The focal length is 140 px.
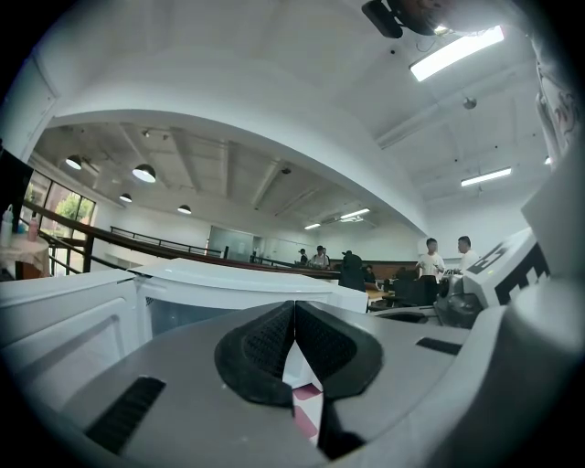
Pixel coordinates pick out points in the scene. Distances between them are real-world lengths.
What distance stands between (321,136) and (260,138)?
819 millimetres

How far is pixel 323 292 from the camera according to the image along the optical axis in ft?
0.878

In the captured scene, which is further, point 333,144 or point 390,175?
point 390,175

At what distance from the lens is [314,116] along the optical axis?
1.542 metres

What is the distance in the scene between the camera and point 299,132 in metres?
1.372

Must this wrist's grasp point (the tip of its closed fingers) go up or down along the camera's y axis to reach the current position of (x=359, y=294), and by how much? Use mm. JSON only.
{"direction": "down", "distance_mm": 86}

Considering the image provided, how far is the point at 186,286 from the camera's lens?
0.158 meters

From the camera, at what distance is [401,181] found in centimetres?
267.4

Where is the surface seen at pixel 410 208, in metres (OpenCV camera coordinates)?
(2.936, -0.610, 2.804)

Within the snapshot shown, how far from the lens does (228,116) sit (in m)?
1.016

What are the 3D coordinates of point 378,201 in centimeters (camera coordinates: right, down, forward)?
(146.2, -54.2, 210.4)

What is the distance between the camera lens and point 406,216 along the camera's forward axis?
8.526 feet

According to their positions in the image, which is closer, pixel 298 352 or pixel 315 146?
pixel 298 352

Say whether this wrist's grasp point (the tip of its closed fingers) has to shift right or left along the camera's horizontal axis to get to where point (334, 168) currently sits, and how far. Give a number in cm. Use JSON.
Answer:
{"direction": "right", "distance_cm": 48.1}

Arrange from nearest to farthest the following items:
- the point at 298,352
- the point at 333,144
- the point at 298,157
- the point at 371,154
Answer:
1. the point at 298,352
2. the point at 298,157
3. the point at 333,144
4. the point at 371,154

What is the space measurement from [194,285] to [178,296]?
1.14 inches

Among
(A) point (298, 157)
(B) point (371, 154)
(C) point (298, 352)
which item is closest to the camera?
(C) point (298, 352)

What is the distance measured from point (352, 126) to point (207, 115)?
2204 mm

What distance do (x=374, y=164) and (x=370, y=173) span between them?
12.75 inches

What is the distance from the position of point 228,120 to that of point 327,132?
126.2cm

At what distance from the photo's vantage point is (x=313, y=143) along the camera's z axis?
143.8cm

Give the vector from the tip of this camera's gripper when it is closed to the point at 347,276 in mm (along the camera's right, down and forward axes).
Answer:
(503, 352, 1099)

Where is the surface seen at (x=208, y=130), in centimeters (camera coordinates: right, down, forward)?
(-82.2, -100.9, 103.8)

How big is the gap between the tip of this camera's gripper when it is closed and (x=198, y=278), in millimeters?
175

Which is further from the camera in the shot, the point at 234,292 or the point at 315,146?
the point at 315,146

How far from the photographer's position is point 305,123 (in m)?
1.444

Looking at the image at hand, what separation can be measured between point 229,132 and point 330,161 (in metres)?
1.147
